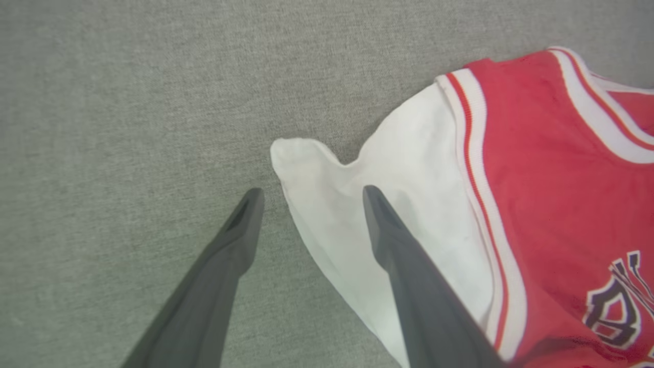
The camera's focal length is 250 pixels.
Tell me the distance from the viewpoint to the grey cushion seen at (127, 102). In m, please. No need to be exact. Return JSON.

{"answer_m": 0.12}

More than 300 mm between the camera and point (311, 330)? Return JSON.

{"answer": false}

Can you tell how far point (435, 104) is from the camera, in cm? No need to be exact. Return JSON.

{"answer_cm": 14}

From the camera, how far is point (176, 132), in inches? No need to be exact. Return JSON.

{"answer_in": 5}

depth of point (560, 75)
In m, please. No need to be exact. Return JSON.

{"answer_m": 0.14}

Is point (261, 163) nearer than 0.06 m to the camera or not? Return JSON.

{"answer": false}

